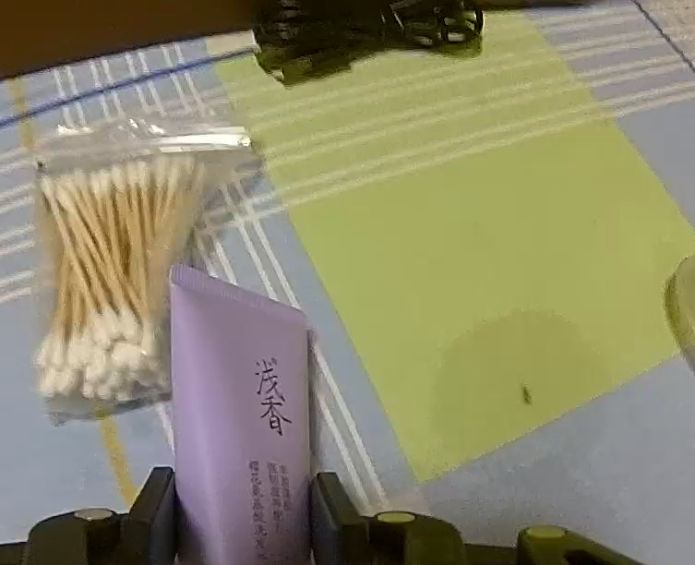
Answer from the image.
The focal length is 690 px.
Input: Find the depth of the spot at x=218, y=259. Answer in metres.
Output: Somewhere near 0.215m.
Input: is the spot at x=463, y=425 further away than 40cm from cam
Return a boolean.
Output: false
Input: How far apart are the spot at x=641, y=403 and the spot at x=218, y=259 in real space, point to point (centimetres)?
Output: I'd say 14.6cm.
